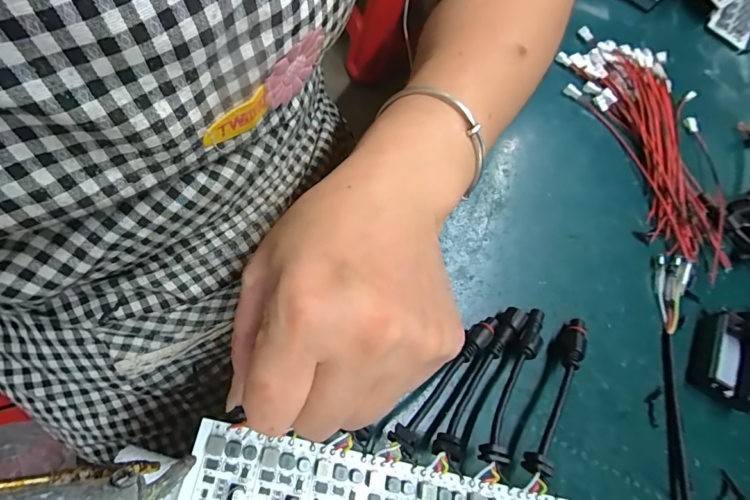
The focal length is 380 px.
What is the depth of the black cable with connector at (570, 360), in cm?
20.4
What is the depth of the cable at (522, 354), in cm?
20.1
